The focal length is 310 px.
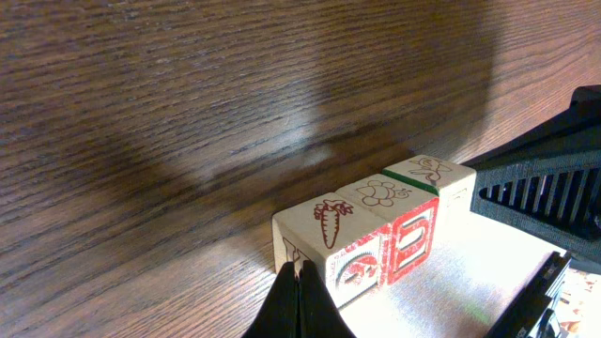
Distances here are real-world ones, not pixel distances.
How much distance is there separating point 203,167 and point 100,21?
0.04 metres

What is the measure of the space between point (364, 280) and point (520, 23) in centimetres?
19.4

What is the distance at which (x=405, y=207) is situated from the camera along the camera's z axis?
0.12m

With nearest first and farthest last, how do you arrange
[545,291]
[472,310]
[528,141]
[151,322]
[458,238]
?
[151,322], [528,141], [458,238], [472,310], [545,291]

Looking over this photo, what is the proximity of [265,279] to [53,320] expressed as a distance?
0.07 meters

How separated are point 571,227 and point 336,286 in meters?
0.12

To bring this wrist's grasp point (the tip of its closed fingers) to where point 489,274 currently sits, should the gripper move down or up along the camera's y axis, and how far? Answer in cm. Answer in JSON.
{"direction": "down", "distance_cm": 7.0}

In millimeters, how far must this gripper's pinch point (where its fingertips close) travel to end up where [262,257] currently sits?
26

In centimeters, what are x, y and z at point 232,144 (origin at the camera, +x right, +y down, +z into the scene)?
(-2.2, -0.8, 9.7)

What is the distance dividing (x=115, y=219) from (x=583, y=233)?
18.8 cm

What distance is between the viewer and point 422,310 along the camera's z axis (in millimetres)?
224

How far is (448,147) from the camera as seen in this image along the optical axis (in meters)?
0.18

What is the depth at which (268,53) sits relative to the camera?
95 millimetres

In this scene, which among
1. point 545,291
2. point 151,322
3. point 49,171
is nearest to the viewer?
point 49,171

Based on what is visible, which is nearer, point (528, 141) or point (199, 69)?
point (199, 69)

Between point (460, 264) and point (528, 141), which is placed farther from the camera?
point (460, 264)

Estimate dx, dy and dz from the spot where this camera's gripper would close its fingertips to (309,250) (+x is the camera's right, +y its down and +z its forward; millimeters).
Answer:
(4, -8, 3)

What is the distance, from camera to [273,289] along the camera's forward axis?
75 millimetres

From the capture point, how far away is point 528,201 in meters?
0.15

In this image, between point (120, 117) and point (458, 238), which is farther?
point (458, 238)

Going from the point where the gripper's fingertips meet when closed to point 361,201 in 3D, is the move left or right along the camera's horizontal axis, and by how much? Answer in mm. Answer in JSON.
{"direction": "right", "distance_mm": 25}

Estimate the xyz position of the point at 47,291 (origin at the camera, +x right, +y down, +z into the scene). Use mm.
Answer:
(-65, 31, 78)

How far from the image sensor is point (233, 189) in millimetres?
101

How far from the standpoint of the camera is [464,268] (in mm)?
253

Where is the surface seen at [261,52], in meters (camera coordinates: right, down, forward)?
(-0.012, -0.036, 0.094)

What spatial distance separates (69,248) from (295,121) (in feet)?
0.25

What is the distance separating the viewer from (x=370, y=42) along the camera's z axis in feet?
0.39
